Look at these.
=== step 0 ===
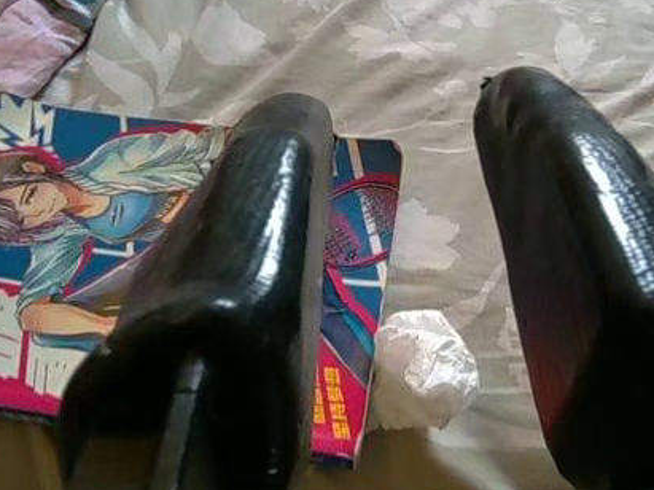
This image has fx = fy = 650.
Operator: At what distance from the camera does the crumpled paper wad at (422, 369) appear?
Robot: 22.8 cm
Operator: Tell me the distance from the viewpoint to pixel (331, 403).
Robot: 25.6 cm
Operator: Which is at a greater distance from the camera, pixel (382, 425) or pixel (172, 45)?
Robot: Pixel (172, 45)
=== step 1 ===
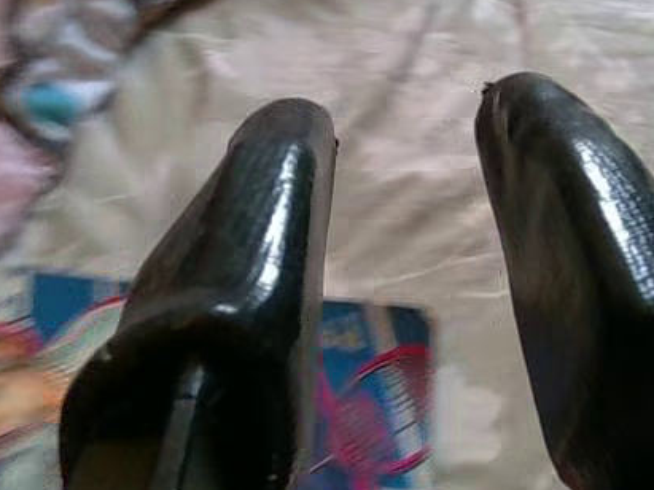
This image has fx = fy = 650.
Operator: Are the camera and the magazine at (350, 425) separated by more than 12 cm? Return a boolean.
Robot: True
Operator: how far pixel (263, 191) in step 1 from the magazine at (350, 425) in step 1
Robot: 20.3 cm
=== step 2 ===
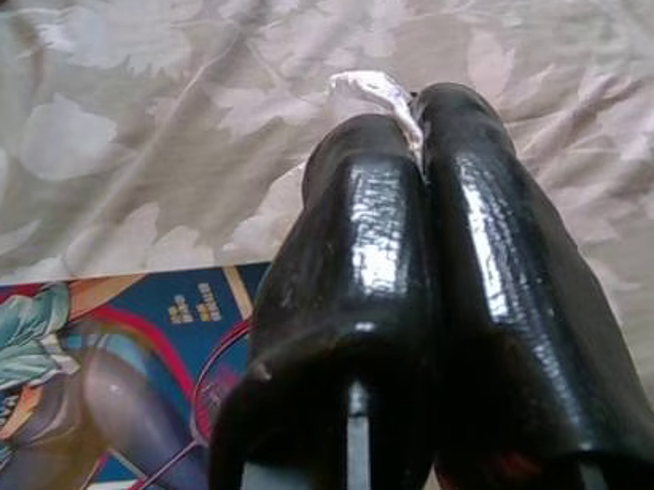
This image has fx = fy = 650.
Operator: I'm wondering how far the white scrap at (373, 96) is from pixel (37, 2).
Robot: 34.7 cm
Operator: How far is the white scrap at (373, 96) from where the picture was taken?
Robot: 11.0 cm
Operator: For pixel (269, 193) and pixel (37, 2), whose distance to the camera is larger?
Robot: Pixel (37, 2)
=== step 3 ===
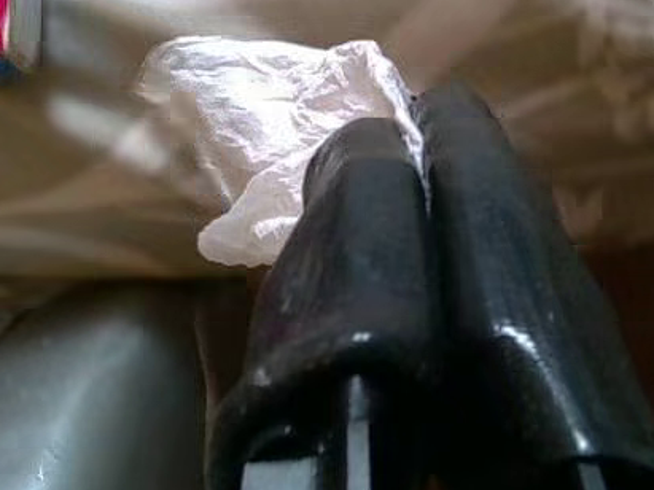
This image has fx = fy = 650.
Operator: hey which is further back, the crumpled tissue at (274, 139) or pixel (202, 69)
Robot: Pixel (202, 69)
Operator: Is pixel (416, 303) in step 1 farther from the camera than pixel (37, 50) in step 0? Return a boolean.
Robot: False
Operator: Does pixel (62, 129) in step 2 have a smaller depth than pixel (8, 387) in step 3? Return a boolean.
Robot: False
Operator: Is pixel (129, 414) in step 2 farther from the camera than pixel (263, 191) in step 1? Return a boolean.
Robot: True
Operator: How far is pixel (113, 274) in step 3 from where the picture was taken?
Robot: 24.4 cm
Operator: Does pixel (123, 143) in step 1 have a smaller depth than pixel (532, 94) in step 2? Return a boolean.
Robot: False
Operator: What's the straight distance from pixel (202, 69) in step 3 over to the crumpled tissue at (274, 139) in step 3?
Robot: 4.6 cm
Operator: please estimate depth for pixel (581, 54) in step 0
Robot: 38.0 cm
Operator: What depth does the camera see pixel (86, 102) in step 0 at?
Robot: 35.8 cm
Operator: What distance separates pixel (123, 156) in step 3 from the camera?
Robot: 20.4 cm
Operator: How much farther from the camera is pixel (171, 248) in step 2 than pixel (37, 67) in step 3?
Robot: 10.0 cm
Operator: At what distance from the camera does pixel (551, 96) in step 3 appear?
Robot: 19.5 cm
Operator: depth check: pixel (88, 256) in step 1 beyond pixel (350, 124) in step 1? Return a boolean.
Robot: False
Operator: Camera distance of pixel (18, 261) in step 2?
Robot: 29.2 cm
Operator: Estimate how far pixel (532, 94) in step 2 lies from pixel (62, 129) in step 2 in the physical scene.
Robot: 23.6 cm
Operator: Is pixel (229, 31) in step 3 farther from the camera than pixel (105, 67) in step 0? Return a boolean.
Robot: False
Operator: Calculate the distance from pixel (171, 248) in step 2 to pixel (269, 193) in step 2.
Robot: 4.9 cm
